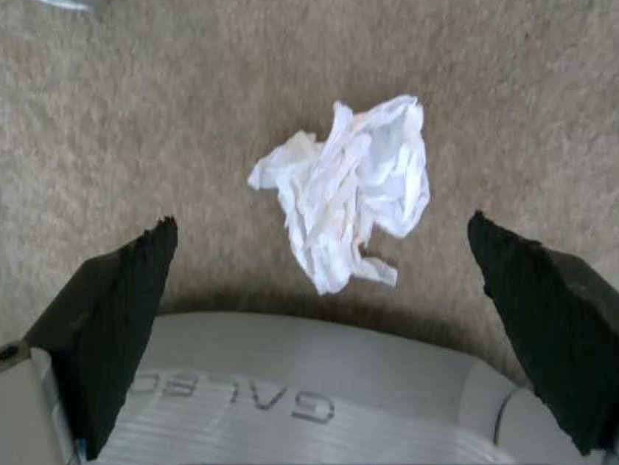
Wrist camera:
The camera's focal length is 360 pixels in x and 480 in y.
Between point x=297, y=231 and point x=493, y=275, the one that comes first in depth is point x=493, y=275.
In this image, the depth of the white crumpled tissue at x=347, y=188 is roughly 187 millimeters.
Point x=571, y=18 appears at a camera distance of 153 millimeters.
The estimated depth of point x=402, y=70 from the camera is 174 millimeters.
